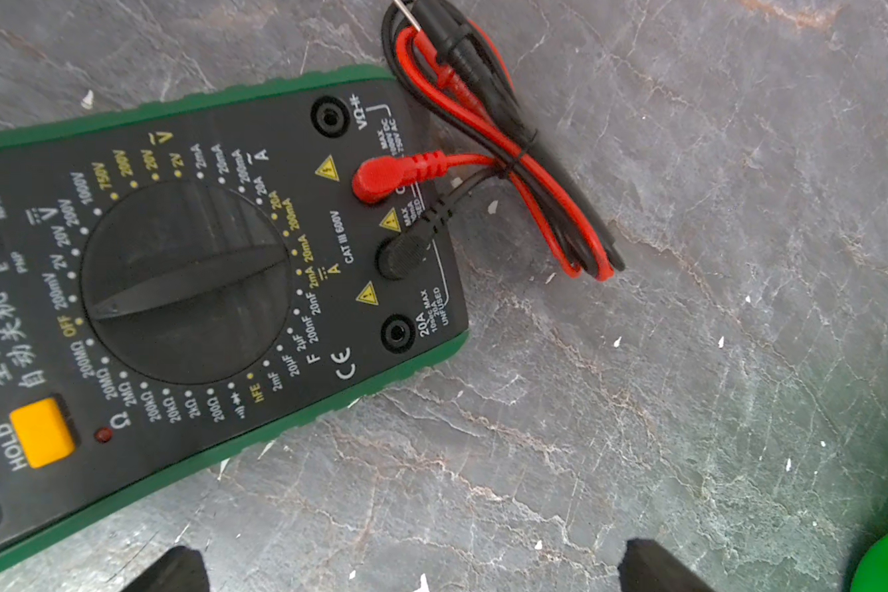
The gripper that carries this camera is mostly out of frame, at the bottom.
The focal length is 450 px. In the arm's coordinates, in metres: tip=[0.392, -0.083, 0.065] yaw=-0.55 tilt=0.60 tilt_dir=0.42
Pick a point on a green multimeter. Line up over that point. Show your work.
Green multimeter: pixel (163, 286)
Where the gripper would land: (356, 491)
Gap right in the image: about -0.051 m
Gap up in the image: about 0.058 m
Image right, in the arm's axes = (cos(yaw), sin(yaw)) = (cos(-0.55), sin(-0.55)) = (0.853, -0.523)
Image up, in the arm's axes = (-sin(yaw), cos(yaw)) = (0.523, 0.853)
Move = gap right * image right + gap up * image up = -0.051 * (0.853, -0.523) + 0.058 * (0.523, 0.853) = (-0.013, 0.076) m
New position = tip + move = (0.392, -0.083) + (-0.013, 0.076) = (0.379, -0.007) m
Length of the move = sqrt((-0.013)^2 + 0.076^2) = 0.077 m
Lined up before moving (within 0.02 m)? 0.077 >= 0.02, so no
